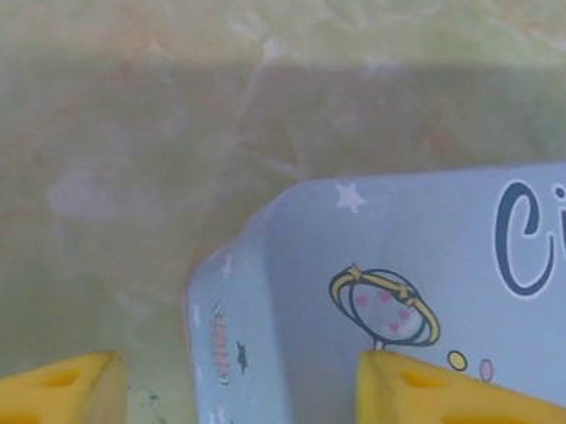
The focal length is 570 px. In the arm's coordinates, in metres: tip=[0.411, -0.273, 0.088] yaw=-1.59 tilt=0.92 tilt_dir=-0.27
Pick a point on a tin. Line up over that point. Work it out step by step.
Tin: pixel (262, 297)
Going straight down, the gripper lands at: (159, 360)
Error right in the image ≈ 0.004 m
Error up in the image ≈ 0.007 m
Image right, in the arm's axes = (cos(yaw), sin(yaw)) = (cos(-1.59), sin(-1.59)) = (-0.019, -1.000)
Image up, in the arm's axes = (-sin(yaw), cos(yaw)) = (1.000, -0.019)
Move = error right × image right + error up × image up = 0.004 × (-0.019, -1.000) + 0.007 × (1.000, -0.019) = (0.007, -0.004) m
New position = tip + move = (0.411, -0.273) + (0.007, -0.004) = (0.418, -0.277) m
Length of the move = √(0.007² + (-0.004)²) = 0.008 m
Lined up to begin with (within 0.02 m)? 0.008 < 0.02, so yes
